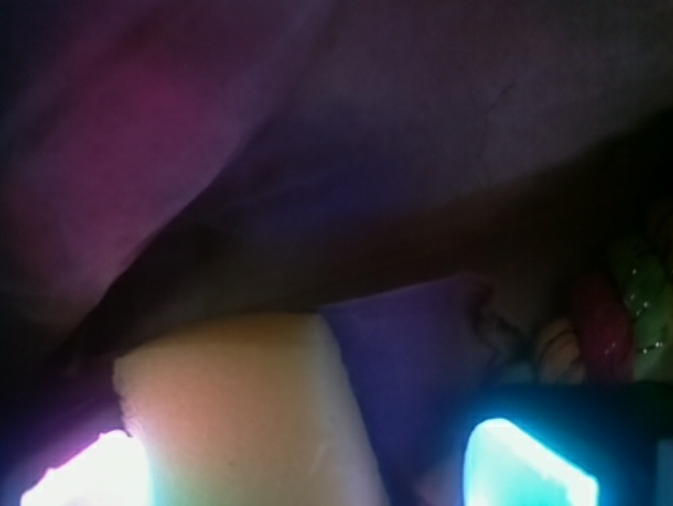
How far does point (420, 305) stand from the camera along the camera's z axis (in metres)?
0.087

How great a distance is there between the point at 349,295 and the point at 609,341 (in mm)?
47

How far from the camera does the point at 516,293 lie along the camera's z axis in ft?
0.285

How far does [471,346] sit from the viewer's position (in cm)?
8.7

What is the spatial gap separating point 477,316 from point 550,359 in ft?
0.048

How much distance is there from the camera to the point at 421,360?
0.283 ft

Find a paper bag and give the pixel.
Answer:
(326,91)

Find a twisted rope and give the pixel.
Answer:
[640,297]

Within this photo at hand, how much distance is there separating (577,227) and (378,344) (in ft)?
0.145

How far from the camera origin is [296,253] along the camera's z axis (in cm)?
8.1

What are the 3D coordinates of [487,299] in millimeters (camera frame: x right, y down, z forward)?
(29, 9, 87)

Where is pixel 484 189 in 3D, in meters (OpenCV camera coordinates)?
(0.027, -0.012, 0.084)

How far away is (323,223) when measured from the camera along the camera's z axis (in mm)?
82

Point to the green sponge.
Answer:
(252,447)

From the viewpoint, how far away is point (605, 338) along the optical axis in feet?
0.262

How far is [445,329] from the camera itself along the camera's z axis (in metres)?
0.087
